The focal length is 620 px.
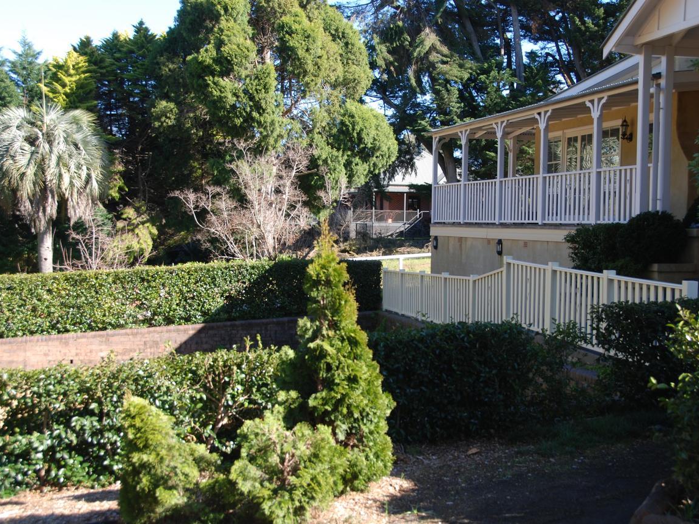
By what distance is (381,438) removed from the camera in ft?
16.7

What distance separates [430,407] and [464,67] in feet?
100

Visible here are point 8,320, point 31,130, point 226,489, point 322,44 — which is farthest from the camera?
point 322,44

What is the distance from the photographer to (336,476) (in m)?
4.61

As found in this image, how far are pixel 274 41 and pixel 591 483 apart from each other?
941 inches

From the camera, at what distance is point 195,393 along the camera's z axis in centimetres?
622

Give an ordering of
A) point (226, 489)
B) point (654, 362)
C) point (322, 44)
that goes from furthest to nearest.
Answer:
point (322, 44), point (654, 362), point (226, 489)

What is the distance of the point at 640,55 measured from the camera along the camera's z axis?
1141 cm

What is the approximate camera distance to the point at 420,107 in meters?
35.1

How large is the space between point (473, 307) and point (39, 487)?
8101 mm

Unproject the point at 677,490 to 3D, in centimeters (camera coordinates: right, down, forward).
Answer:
(215, 149, 400)

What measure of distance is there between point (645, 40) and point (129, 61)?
25.6 m

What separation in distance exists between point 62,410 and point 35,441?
1.15 ft

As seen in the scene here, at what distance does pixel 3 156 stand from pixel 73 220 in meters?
2.80

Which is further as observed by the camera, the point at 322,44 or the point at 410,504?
the point at 322,44

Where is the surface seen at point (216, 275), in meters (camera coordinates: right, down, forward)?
(-3.70, 0.37, 17.27)

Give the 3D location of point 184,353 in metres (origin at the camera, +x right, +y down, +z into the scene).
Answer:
(-4.51, 2.50, 17.01)

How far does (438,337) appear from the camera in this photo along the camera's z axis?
6663mm

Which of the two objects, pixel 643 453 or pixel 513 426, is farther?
pixel 513 426

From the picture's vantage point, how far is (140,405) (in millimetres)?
4454

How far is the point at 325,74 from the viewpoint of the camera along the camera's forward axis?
83.9ft

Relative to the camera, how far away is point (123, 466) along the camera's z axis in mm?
4398

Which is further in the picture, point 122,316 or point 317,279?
point 122,316
